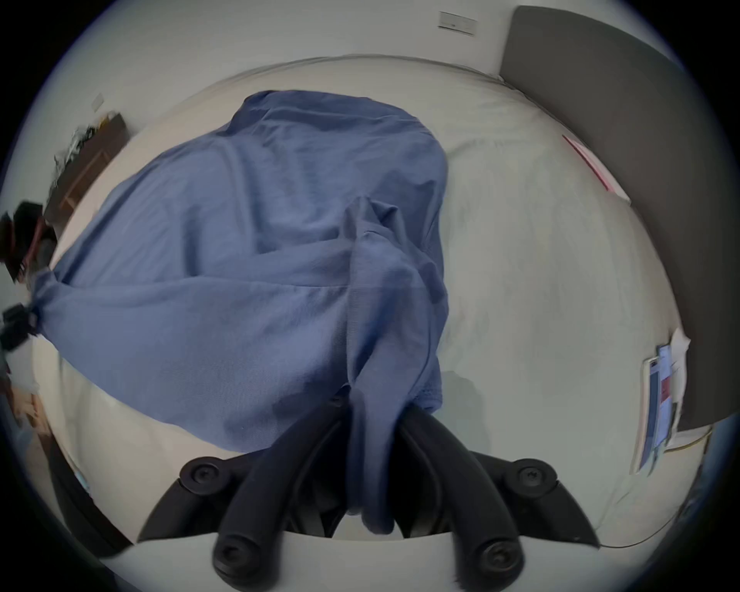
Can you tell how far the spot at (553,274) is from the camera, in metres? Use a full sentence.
The distance between the lens and the spot at (553,274) is 0.147 m.
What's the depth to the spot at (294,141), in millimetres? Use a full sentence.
Relative to the camera, the spot at (294,141) sits at a depth of 190 mm.
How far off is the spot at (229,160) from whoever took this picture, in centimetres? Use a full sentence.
The spot at (229,160) has a depth from the camera of 18.7 cm.
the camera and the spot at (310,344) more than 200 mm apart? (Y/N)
N.
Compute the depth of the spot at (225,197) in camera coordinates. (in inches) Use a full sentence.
The spot at (225,197) has a depth from the camera of 6.7 in.
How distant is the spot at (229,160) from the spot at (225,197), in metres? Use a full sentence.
The direct distance between the spot at (225,197) and the spot at (229,160) works out to 0.068 m.
